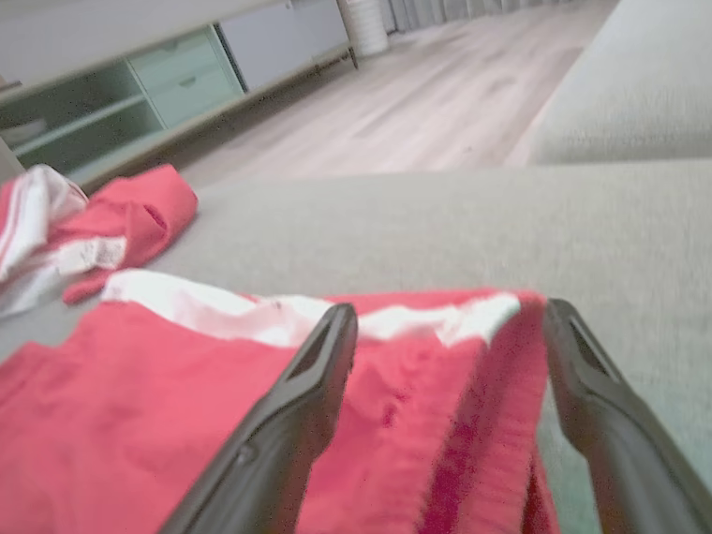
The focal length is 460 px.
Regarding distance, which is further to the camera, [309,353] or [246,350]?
[246,350]

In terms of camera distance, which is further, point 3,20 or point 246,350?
point 3,20

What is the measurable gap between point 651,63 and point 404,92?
1.806 m

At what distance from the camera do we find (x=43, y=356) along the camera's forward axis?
0.296 meters

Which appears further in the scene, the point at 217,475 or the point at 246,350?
the point at 246,350

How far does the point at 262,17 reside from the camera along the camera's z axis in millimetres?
2419

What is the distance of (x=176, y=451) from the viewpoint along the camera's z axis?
0.190 meters

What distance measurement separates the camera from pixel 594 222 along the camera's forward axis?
23.7cm

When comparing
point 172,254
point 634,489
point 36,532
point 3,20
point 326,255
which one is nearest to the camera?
point 634,489

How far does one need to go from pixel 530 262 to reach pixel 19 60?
2.342 meters

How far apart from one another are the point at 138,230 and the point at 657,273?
38.0cm

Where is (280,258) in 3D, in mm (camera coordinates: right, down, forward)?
(-50, -6, 331)

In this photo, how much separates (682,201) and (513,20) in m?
3.256

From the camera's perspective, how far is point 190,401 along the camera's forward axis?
21.5cm

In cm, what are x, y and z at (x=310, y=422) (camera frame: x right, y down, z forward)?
(-0.8, 2.7, 8.4)

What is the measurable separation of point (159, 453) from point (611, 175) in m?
0.291

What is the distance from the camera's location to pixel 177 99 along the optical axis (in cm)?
214.8

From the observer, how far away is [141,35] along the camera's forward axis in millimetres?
2315

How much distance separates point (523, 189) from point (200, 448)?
9.43 inches

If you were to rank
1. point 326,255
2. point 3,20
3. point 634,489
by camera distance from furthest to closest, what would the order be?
1. point 3,20
2. point 326,255
3. point 634,489

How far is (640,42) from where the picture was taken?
1.822ft

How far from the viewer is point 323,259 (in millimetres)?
306

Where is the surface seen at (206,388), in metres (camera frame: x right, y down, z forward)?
(-0.065, 0.054, 0.219)
